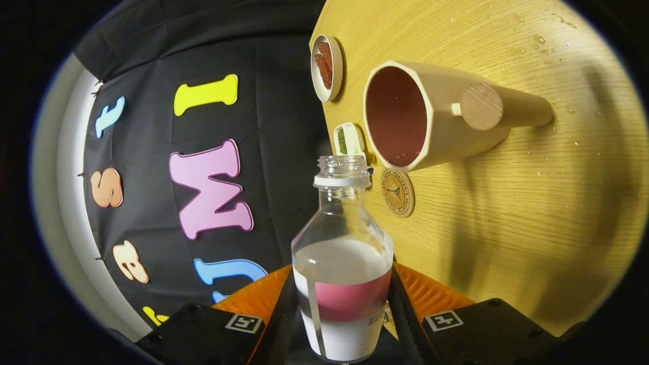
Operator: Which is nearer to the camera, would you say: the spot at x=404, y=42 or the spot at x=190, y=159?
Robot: spot at x=404, y=42
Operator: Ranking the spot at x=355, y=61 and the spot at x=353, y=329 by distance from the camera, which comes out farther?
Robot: spot at x=355, y=61
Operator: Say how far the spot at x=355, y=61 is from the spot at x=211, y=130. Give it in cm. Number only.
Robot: 56.4
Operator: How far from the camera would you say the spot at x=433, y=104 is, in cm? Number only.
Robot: 9.0
